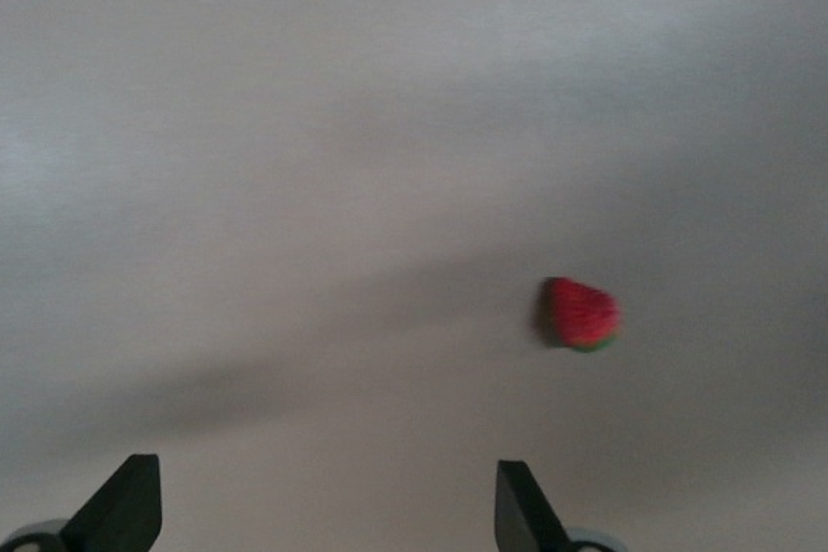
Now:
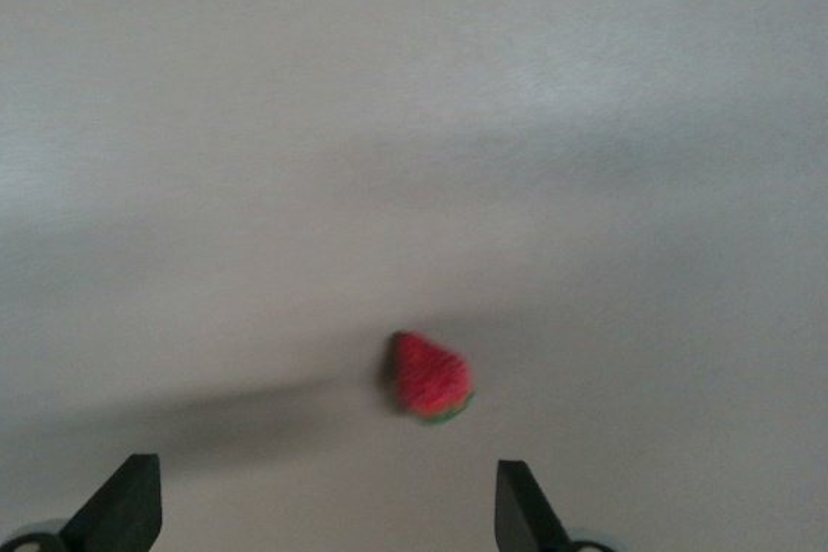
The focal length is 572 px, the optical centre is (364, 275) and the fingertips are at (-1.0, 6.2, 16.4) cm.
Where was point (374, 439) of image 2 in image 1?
[535, 367]
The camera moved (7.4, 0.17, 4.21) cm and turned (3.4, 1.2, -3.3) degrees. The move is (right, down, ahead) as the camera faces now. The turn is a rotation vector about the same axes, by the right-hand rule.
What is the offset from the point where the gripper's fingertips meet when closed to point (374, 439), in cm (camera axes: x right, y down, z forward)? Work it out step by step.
In image 1: (535, 367)
Lens distortion: small
Corrected for the turn = (535, 367) rotated by (-3.4, -1.2, 3.3) degrees = (517, 411)
Disparity in x = 517 − 374 = 143 px
Pixels from centre = 517 − 364 = 153 px
Depth = (focal length × move right − pixels from centre × move ahead) / disparity = (572 × 7.4 − 153 × 4.21) / 143 = (4232.8 − 644.13) / 143 = 3588.67 / 143 = 25.1 cm
Right of the camera = (x − centre x) × depth / focal length = (374 − 364) × 25.1 / 572 = 0.4 cm
Down from the camera = (y − centre y) × depth / focal length = (439 − 275) × 25.1 / 572 = 7.2 cm
Offset = (right, down, depth) − fingertips = (0.4, 7.2, 25.1) − (-1.0, 6.2, 16.4) = (1.4, 1.0, 8.7) cm
If I closed now, would that point be between the fingertips? no
